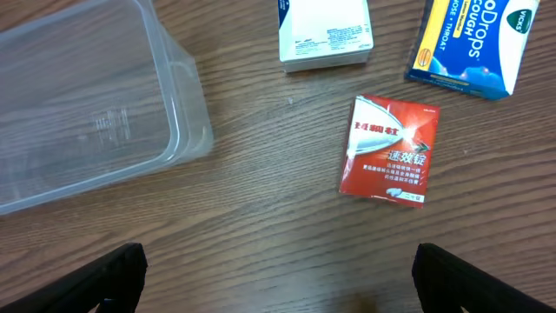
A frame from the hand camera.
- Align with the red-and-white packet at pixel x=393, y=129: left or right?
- right
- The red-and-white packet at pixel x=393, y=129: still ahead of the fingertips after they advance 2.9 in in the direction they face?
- yes
